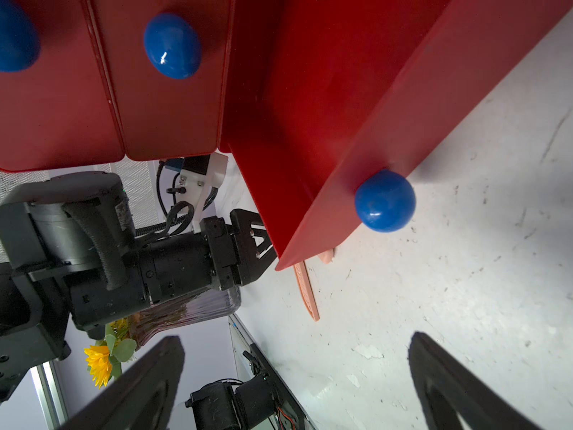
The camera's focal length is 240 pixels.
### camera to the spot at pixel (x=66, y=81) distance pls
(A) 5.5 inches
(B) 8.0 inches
A

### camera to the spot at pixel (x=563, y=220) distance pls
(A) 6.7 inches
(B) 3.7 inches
B

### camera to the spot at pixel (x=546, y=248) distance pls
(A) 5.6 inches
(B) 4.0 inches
B

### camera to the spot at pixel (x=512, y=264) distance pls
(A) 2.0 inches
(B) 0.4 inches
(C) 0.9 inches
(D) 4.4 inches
D

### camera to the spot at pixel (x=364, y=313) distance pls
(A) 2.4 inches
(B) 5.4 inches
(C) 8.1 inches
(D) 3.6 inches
C

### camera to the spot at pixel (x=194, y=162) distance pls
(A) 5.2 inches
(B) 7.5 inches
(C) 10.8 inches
C

